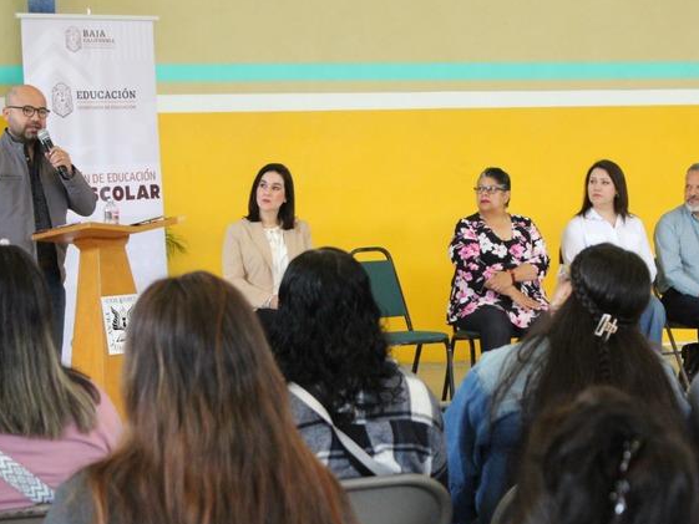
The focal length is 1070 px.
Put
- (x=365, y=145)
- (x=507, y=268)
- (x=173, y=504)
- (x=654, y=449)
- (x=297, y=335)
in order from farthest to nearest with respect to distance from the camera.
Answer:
(x=365, y=145) > (x=507, y=268) > (x=297, y=335) > (x=173, y=504) > (x=654, y=449)

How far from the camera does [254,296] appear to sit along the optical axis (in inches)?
208

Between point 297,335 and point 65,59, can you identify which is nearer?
point 297,335

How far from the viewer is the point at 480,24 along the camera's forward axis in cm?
678

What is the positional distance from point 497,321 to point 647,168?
7.36ft

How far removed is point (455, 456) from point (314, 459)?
36.0 inches

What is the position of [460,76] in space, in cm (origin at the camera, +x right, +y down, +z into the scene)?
(70, -117, 678)

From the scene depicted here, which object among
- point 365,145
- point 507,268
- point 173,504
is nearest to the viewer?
point 173,504

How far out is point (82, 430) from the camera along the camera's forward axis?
183 cm

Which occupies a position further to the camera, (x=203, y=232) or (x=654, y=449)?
(x=203, y=232)

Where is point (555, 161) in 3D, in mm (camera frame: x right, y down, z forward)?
(1327, -651, 6925)

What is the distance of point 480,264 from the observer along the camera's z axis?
5.55 metres

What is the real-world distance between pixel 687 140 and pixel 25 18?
4.18m

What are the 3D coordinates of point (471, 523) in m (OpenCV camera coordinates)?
(0.26, 0.56, 2.26)

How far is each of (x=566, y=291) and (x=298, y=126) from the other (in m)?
4.47

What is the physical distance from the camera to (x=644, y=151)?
276 inches

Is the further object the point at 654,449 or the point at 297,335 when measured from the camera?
the point at 297,335

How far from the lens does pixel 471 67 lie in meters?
6.79

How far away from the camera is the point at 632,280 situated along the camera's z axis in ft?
6.85

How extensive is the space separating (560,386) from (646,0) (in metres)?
5.48

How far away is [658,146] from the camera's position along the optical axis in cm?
702

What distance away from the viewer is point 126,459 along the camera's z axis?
1.27m

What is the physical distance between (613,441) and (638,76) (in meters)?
6.42
